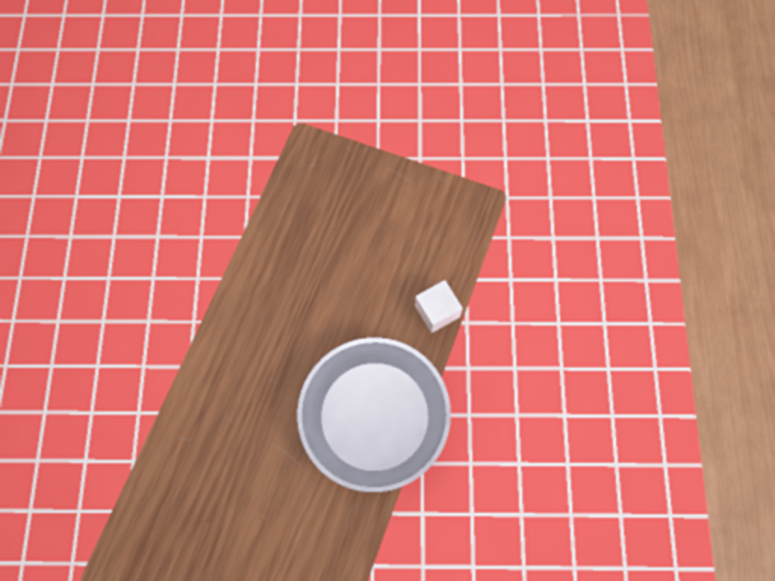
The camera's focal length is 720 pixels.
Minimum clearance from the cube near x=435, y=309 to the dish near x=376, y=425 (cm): 2.8
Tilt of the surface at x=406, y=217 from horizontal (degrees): 0
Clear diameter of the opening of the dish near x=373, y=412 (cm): 12.4
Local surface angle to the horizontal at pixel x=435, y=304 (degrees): 0
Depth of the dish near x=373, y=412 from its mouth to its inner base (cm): 2.3
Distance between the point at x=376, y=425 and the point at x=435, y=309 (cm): 11.6
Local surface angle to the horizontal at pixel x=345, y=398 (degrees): 0
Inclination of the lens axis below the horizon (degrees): 73
